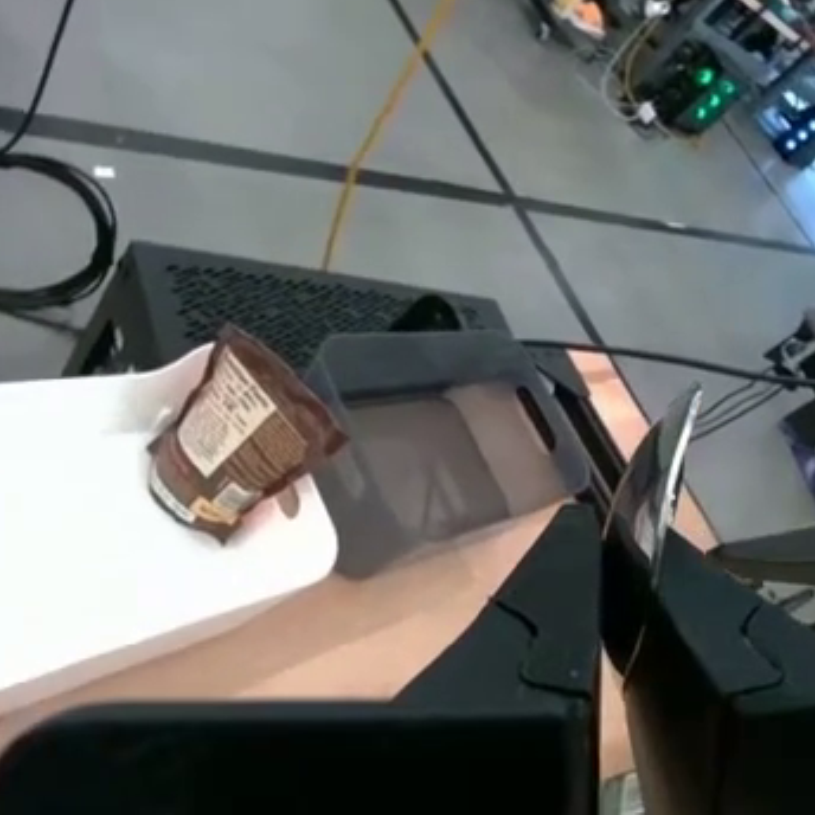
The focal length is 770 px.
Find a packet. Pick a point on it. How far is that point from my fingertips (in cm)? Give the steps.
Where the fingertips would meet: pixel (593, 531), depth: about 11.0 cm
Packet: pixel (249, 434), depth: about 37.5 cm
Forward = object depth - fingertip depth = 37.5 - 11.0 = 26.5 cm
Right of the fingertips: about -14.3 cm
Down from the fingertips: about -0.1 cm
Total distance = sqrt(forward^2 + right^2 + down^2) = sqrt(26.5^2 + (-14.3)^2 + (-0.1)^2) = 30.1 cm
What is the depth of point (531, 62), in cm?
373.1
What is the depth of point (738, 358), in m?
3.351
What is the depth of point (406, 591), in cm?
49.7
